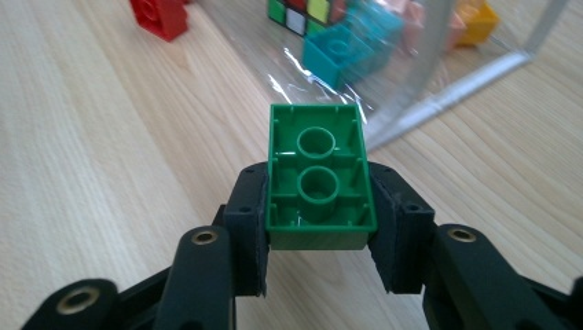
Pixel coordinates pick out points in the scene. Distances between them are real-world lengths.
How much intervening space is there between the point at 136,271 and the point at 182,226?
1.01 inches

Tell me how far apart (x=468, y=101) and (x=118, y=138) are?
0.710 ft

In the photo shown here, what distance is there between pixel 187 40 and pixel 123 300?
7.45 inches

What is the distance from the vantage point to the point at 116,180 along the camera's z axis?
0.146m

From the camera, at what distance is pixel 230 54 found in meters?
0.201

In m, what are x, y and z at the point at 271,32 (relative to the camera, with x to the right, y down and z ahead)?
(-0.014, -0.097, 0.218)

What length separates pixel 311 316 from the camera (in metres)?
0.123

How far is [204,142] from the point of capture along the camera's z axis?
6.41 inches

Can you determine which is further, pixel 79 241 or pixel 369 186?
pixel 79 241

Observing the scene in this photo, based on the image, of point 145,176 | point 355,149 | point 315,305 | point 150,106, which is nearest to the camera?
point 355,149

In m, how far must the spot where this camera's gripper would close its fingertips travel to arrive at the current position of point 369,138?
0.053

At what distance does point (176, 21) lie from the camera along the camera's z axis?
19.9 centimetres

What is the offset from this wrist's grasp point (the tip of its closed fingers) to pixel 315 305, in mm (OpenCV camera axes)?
(1, 53, 13)

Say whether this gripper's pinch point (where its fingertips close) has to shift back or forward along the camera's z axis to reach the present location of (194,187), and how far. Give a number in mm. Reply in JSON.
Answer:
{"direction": "forward", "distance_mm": 36}

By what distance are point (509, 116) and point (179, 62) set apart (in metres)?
0.219

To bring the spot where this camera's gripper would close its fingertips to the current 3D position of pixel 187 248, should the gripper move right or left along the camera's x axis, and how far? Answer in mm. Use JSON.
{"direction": "left", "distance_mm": 31}

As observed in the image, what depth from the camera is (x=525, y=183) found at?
168 millimetres

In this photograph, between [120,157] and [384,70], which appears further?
[384,70]

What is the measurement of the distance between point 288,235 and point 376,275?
0.070m

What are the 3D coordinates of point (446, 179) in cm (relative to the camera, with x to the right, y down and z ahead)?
(8.6, 0.8, 16.5)

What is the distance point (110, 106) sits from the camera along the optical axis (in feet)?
0.557

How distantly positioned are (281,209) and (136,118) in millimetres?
120

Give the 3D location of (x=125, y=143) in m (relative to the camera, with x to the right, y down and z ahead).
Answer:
(-0.088, -0.011, 0.158)

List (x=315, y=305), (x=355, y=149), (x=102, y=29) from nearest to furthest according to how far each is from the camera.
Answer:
(x=355, y=149) < (x=315, y=305) < (x=102, y=29)

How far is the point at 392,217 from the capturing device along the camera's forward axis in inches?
2.87

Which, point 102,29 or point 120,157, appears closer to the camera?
point 120,157

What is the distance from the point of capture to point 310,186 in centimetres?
9.6
